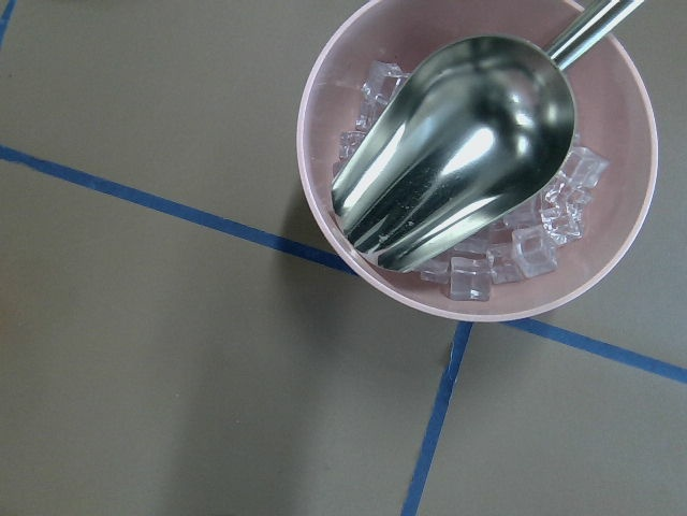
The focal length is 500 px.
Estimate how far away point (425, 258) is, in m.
0.292
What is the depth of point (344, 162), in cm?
30.9
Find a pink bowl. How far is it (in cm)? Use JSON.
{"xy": [392, 31], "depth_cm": 31.2}
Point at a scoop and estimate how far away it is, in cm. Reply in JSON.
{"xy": [470, 139], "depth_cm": 29.1}
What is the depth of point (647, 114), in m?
0.283
